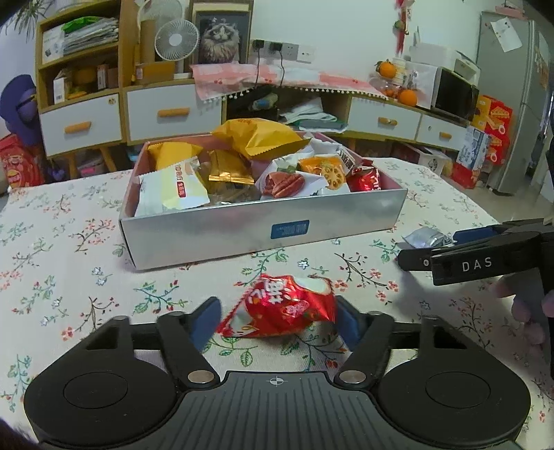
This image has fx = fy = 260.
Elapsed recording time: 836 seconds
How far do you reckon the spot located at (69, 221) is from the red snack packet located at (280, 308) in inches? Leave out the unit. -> 10.0
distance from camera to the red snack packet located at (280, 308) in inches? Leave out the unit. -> 4.9
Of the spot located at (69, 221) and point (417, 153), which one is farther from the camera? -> point (417, 153)
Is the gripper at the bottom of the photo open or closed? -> The gripper is open, with a gap between its two jaws.
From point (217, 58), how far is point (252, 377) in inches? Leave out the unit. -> 48.4
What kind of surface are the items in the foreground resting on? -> They are resting on a table covered with a white, floral-patterned cloth.
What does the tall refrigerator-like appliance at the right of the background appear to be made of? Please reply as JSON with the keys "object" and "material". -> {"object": "tall refrigerator-like appliance", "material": "metal"}
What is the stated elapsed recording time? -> The stated elapsed recording time is 836 seconds.
